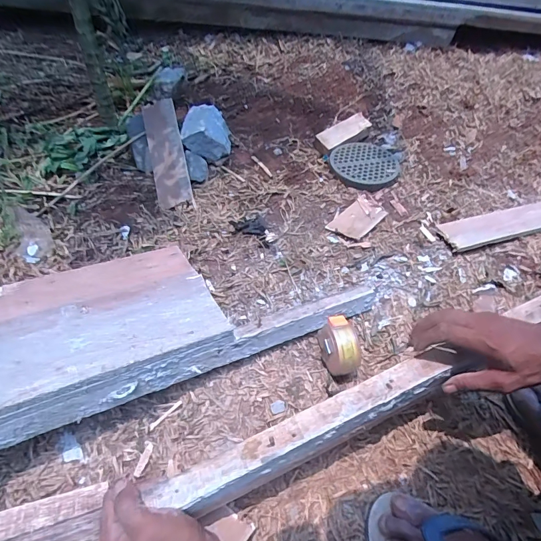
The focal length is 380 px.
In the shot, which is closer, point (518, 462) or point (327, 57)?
point (518, 462)

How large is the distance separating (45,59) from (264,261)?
3.741 ft

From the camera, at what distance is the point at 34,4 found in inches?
48.81

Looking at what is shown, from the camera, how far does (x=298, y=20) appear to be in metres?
1.214

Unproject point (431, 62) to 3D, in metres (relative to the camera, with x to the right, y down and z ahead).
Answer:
(0.516, -0.665, 1.203)

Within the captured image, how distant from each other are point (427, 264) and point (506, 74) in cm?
89.4

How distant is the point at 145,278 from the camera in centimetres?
59.8

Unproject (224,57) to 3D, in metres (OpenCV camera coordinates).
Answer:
(-0.147, -0.679, 1.196)

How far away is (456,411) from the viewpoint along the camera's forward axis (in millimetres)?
542

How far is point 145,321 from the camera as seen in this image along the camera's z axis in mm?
521

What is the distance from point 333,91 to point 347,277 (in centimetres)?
68.3

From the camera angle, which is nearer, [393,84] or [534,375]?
[534,375]

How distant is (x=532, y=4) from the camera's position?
1.204m

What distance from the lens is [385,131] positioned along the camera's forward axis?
102.6cm

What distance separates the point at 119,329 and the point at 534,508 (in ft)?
1.885

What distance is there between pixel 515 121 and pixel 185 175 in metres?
0.959

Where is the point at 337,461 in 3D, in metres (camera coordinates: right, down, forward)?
(0.088, 0.252, 0.495)

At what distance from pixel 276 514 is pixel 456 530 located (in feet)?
0.657

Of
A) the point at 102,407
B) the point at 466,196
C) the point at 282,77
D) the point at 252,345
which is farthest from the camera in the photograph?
the point at 282,77

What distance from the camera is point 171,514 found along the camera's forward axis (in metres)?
0.334

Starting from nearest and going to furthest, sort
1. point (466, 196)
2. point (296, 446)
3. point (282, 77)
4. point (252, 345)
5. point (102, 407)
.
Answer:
point (296, 446) → point (102, 407) → point (252, 345) → point (466, 196) → point (282, 77)

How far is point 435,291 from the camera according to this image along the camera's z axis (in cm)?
67.8

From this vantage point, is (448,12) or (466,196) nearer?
(466,196)
